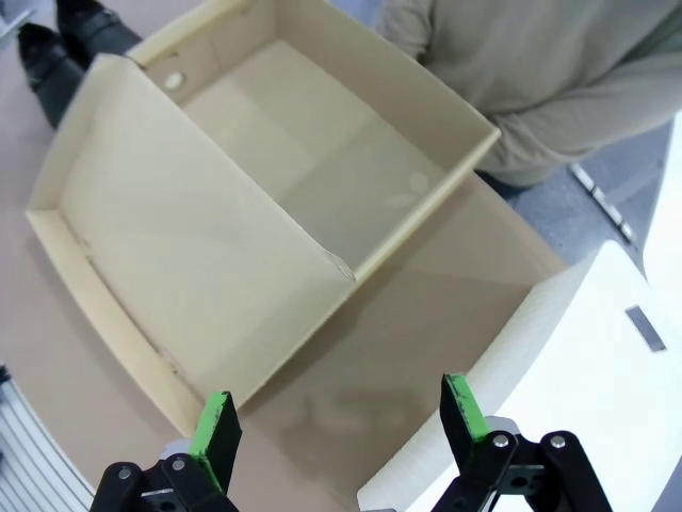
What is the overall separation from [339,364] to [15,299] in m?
0.475

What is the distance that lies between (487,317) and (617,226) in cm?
121.9

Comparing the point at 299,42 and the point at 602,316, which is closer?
the point at 602,316

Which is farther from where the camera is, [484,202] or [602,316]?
[484,202]

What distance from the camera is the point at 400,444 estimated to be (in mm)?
369

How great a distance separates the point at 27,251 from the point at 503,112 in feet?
2.193

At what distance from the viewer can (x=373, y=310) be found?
410 millimetres

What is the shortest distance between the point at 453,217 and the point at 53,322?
524mm

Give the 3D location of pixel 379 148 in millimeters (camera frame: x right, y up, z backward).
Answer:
(52, 138, -433)

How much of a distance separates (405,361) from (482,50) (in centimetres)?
33.7

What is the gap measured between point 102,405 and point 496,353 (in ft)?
1.466

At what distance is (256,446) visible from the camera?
0.369 m

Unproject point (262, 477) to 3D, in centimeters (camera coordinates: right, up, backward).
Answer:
(-7.5, -21.7, -36.0)

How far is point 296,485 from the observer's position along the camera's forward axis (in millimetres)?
356

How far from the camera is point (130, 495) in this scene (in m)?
0.074

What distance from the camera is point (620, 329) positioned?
0.310 m

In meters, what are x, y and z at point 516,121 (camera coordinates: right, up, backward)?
(0.206, 0.167, -0.389)

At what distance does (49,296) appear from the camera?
424mm

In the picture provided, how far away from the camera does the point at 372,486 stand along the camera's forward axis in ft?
1.126

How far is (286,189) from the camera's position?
0.430 metres
